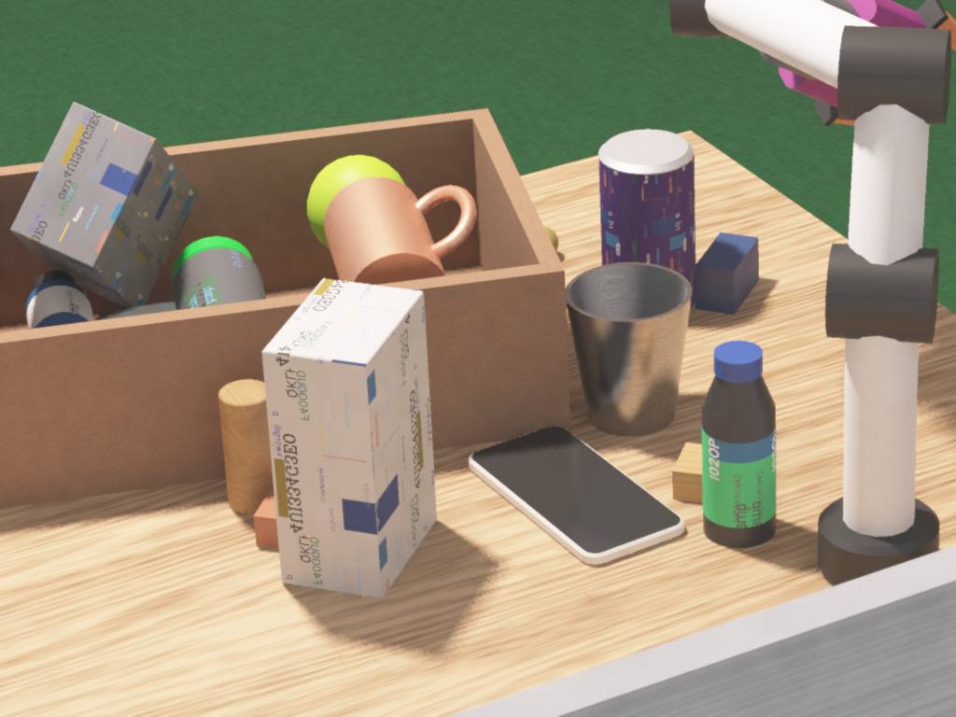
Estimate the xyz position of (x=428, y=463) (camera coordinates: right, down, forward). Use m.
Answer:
(-0.031, 0.066, 2.088)

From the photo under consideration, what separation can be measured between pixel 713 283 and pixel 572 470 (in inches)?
9.73

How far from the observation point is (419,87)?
4196 millimetres

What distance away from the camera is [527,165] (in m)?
3.982

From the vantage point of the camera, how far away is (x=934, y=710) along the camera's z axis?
4.148ft

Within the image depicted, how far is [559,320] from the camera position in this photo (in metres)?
2.167

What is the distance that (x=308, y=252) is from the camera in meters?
2.387

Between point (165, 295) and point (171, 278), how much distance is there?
1.4 cm

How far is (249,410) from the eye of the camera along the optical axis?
2.096m

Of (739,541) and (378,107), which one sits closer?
(739,541)

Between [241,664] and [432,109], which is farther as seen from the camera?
[432,109]

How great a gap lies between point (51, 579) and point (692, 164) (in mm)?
541

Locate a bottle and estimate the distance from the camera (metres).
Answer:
(738, 449), 2.038 metres

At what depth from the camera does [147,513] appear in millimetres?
2141

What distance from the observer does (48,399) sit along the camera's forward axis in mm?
2123

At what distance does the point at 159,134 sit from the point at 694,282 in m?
1.860

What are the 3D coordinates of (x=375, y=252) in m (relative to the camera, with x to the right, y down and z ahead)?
(-0.066, -0.069, 2.158)

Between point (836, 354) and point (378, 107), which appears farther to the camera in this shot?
point (378, 107)

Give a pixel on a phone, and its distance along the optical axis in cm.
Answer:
(576,495), 212.1 cm
